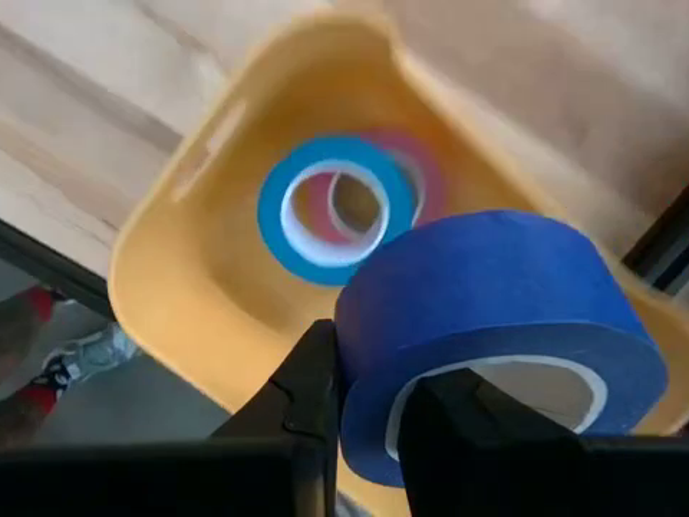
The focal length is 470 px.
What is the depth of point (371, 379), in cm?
7.6
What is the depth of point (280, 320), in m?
0.254
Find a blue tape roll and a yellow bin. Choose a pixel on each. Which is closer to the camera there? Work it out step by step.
Blue tape roll: pixel (488, 289), depth: about 7.4 cm
Yellow bin: pixel (217, 310), depth: about 23.3 cm
Compare the depths: 7.4 < 23.3
Closer: blue tape roll
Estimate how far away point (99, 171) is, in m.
0.249
